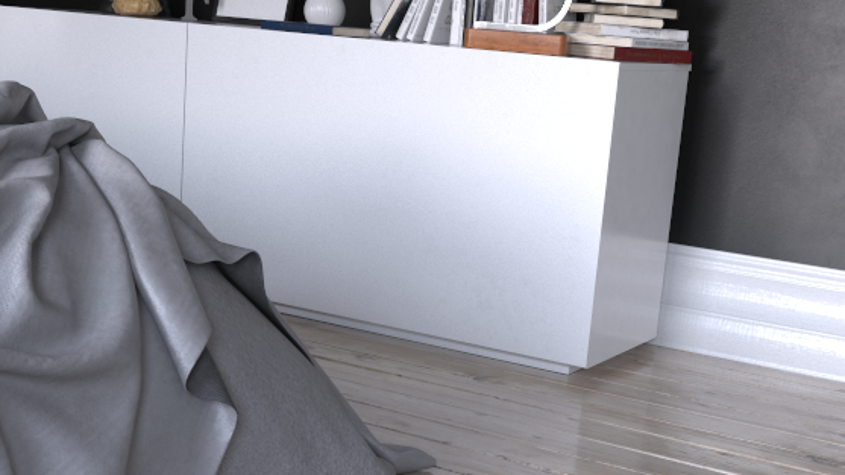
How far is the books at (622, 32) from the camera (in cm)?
395.3
